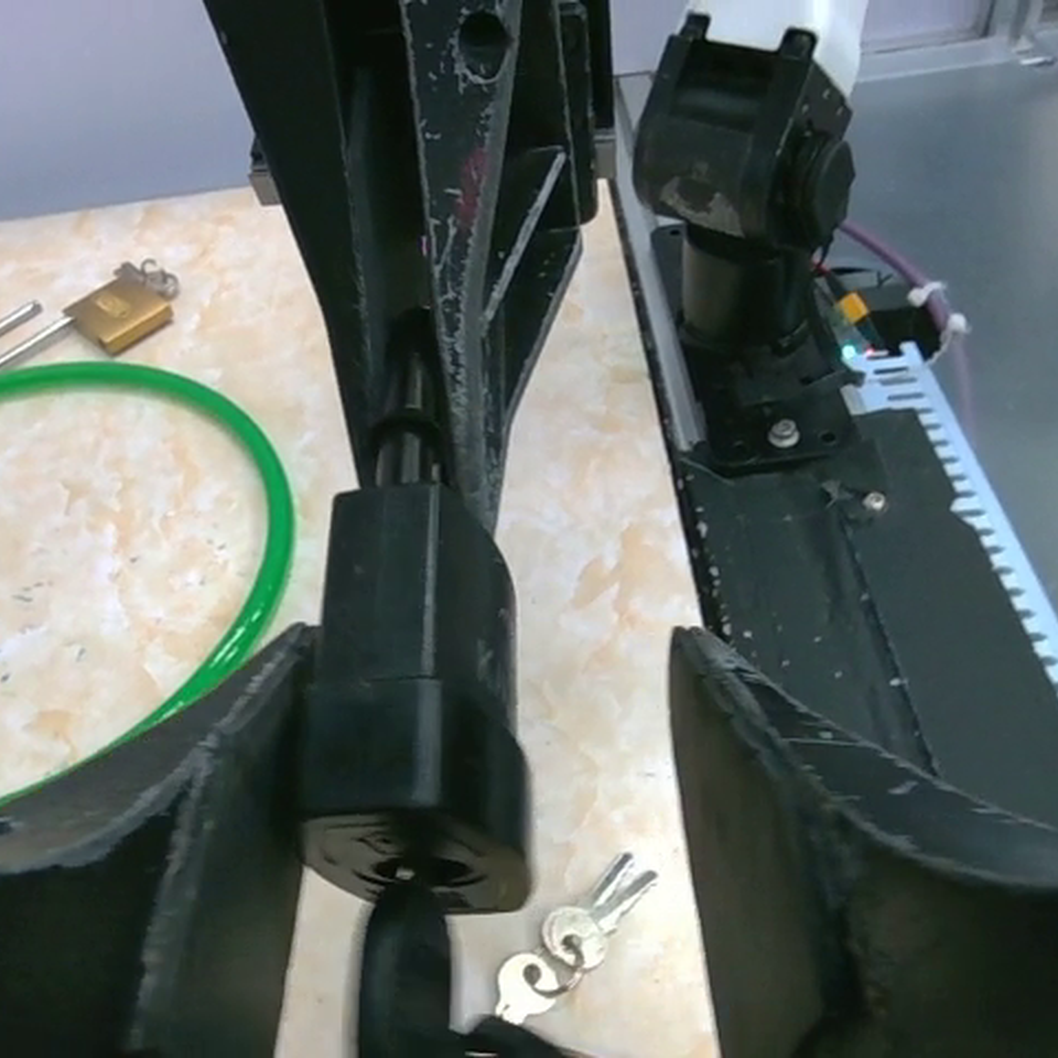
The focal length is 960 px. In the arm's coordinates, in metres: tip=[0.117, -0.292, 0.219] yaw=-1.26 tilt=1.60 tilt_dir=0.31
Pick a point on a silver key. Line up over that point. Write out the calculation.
Silver key: pixel (532, 986)
Spot straight below the gripper: (498, 652)
Offset right in the picture ≈ -0.024 m (measured parallel to the ground, though from here the point appears right of the landing spot)
Offset up in the picture ≈ 0.011 m (measured parallel to the ground, though from here the point appears below the landing spot)
Picture right, in the arm's axes = (cos(yaw), sin(yaw)) = (cos(-1.26), sin(-1.26)) = (0.306, -0.952)
Picture up, in the arm's axes = (-sin(yaw), cos(yaw)) = (0.952, 0.306)
Move = offset right × picture right + offset up × picture up = -0.024 × (0.306, -0.952) + 0.011 × (0.952, 0.306) = (0.003, 0.026) m
Goal = tip + move = (0.117, -0.292) + (0.003, 0.026) = (0.120, -0.266) m
Distance to move = √(0.003² + 0.026²) = 0.026 m
Lined up before moving (within 0.02 m)? 0.026 ≥ 0.02, so no
